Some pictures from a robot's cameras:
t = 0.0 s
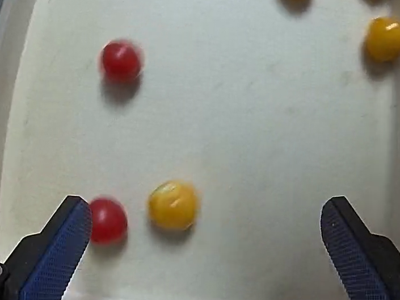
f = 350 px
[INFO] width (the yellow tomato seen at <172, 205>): 22 millimeters
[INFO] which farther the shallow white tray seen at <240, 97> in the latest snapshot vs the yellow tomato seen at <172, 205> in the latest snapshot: the shallow white tray
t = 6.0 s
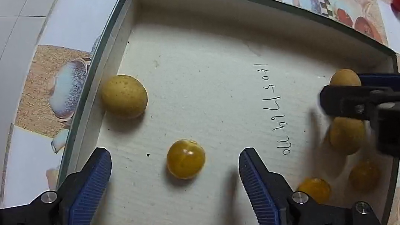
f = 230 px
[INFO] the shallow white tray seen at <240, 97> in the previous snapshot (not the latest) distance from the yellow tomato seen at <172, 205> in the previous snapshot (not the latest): 60 millimeters
